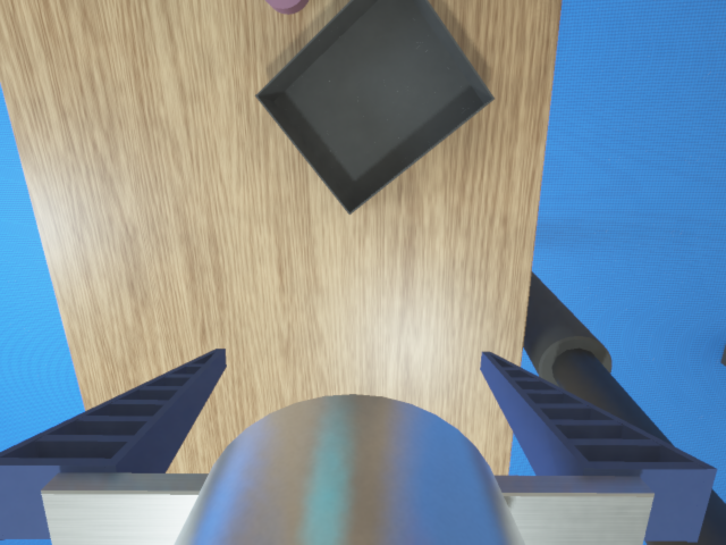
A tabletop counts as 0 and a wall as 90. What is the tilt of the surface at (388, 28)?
0°

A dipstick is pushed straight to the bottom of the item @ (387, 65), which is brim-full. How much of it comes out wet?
52 mm

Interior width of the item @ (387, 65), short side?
161 mm

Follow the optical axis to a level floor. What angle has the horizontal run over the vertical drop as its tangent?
19°

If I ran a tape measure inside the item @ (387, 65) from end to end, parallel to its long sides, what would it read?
190 mm

